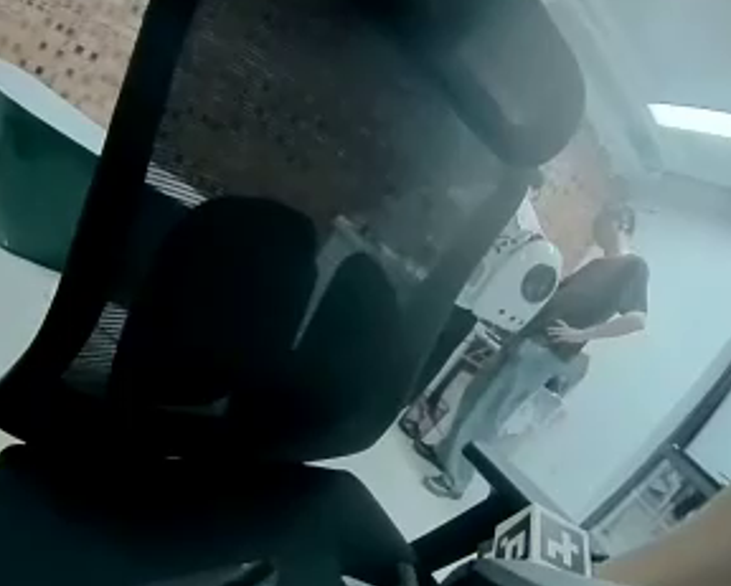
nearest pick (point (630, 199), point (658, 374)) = point (658, 374)
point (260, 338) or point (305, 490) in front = point (260, 338)
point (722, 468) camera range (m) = 1.74
